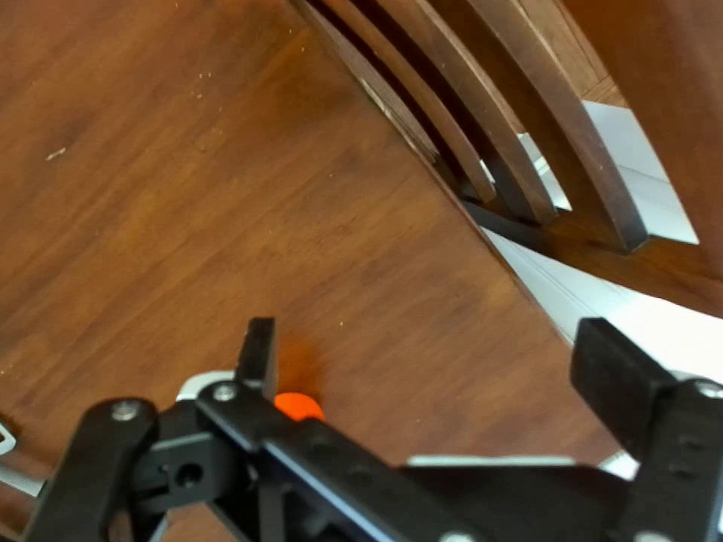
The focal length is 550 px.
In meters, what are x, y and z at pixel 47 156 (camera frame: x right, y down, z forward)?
(-0.213, -0.078, 0.360)

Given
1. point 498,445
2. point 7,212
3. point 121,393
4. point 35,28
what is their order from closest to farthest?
1. point 35,28
2. point 7,212
3. point 121,393
4. point 498,445

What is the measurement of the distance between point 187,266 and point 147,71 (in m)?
0.14

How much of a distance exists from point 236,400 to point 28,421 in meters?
0.42

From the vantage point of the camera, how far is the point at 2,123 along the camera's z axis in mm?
347

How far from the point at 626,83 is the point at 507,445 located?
14.16 inches

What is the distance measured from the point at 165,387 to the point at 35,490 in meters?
0.14

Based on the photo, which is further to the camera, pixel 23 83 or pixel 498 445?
pixel 498 445

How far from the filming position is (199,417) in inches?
4.28

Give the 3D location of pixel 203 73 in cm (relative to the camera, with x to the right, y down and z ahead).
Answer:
(-10.4, -13.0, 35.7)

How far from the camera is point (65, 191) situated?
0.37 m

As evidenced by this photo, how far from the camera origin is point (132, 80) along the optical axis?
0.35 metres

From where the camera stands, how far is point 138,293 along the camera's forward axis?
1.343 ft

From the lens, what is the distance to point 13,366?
1.367 feet

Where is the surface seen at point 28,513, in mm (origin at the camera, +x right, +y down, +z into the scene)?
(-302, 220, 480)

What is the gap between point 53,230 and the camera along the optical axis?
14.97 inches

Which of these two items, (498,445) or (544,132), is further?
(498,445)

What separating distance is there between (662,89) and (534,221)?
20.6cm

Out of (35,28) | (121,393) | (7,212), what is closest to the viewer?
(35,28)

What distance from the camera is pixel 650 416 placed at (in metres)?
0.13

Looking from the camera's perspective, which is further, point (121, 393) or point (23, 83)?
point (121, 393)

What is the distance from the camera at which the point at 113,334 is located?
420 mm

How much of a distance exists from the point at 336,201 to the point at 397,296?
3.74 inches
